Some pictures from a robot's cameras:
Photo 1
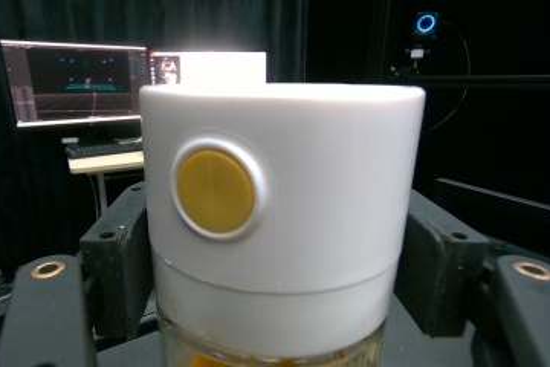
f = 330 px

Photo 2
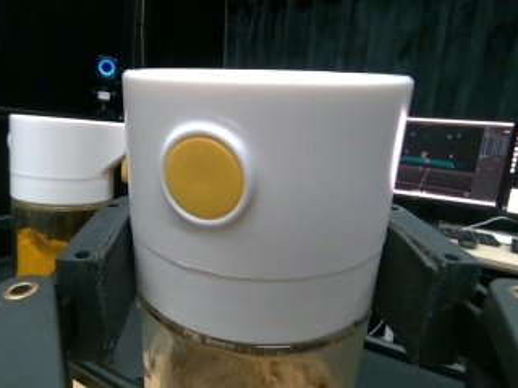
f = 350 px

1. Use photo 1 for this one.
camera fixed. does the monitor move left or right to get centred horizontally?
right
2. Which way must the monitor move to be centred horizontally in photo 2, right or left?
left
